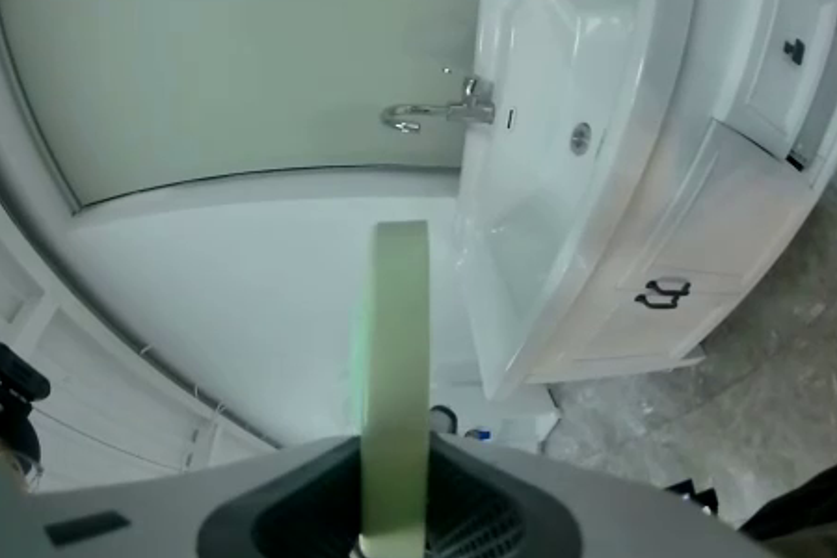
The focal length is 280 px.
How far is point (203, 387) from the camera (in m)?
2.193
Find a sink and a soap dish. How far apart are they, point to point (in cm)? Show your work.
Sink: at (564, 196), depth ~ 53.7 cm
Soap dish: at (397, 363), depth ~ 9.7 cm
Difference across the image ~ 46.2 cm
Depth difference = 53.7 - 9.7 = 44.0 cm
Straight-line distance = sqrt(difference across the image**2 + depth difference**2) = sqrt(46.2**2 + 44.0**2) = 63.8 cm
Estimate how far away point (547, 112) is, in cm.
49.0
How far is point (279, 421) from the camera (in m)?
2.752
